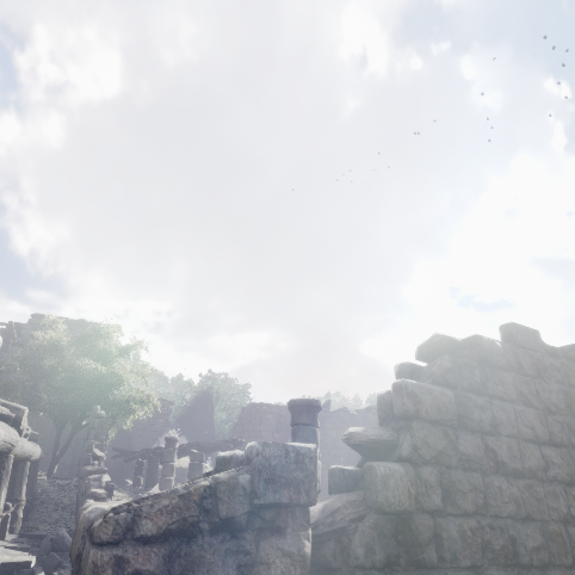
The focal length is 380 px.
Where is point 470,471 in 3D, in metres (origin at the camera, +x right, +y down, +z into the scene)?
(1.86, 1.89, 3.84)

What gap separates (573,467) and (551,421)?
56 cm

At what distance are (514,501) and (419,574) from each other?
5.10 feet

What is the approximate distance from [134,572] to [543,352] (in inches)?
218

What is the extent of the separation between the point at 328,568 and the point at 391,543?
0.65m

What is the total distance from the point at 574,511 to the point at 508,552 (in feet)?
4.40

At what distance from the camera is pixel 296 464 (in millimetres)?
2600

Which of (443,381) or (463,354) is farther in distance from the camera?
(463,354)

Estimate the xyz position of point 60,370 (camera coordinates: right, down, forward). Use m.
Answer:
(-9.73, 3.62, 15.84)

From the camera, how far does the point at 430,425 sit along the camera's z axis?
12.6 ft

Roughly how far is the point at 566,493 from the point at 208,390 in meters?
36.1

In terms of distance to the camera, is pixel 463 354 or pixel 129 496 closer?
pixel 463 354

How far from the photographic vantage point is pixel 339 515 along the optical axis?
10.0 feet

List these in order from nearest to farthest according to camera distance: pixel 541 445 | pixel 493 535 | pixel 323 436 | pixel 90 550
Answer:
1. pixel 90 550
2. pixel 493 535
3. pixel 541 445
4. pixel 323 436

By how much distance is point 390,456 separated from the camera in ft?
11.9

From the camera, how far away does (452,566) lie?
3.31m

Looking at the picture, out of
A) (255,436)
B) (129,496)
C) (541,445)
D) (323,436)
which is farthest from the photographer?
(323,436)

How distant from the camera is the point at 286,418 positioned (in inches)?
958

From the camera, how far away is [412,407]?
377 cm

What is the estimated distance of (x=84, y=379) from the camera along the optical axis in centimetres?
1733

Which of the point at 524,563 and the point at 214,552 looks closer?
the point at 214,552

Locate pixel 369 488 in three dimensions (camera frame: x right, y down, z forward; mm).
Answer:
(716, 1784, 3289)

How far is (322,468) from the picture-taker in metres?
24.2
